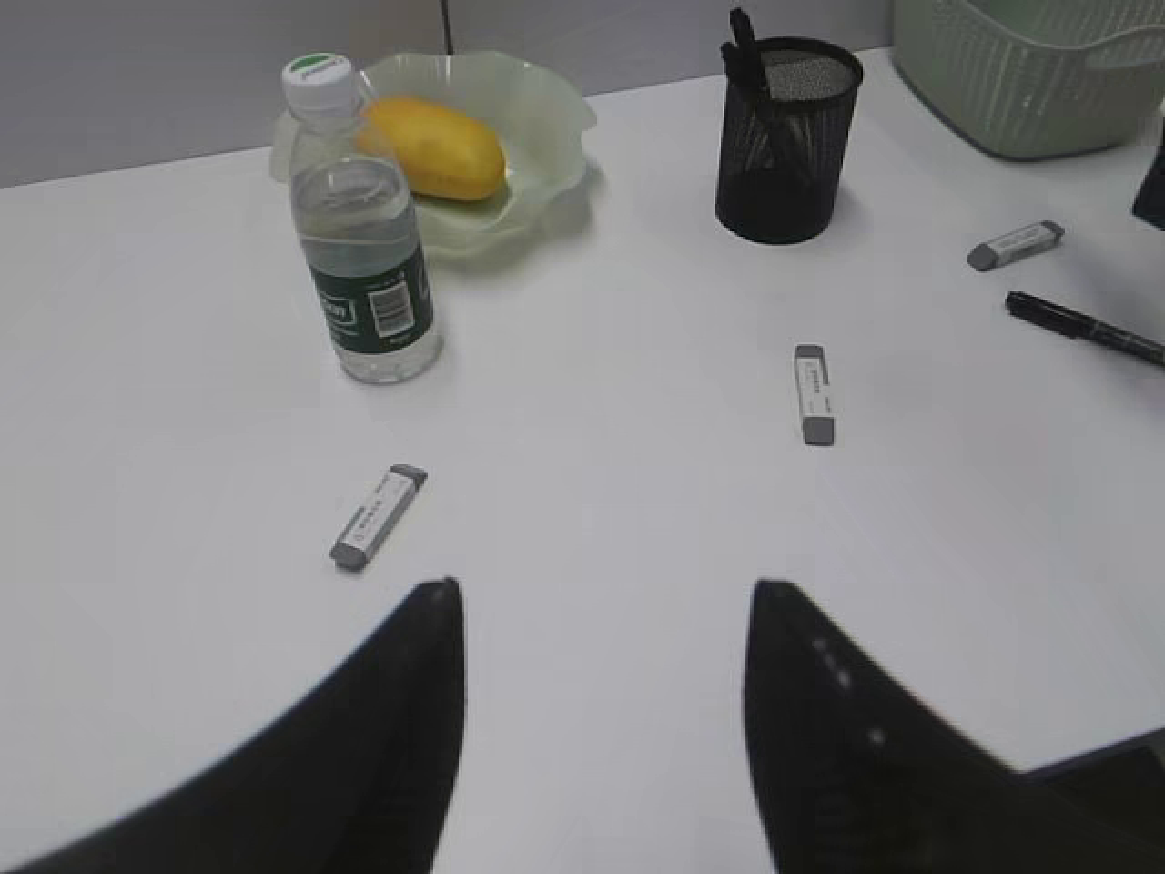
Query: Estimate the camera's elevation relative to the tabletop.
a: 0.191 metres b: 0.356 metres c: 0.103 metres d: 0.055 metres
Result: b: 0.356 metres
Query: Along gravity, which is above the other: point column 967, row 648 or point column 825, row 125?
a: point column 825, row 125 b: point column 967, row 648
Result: a: point column 825, row 125
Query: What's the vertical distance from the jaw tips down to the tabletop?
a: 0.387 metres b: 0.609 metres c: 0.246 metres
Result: c: 0.246 metres
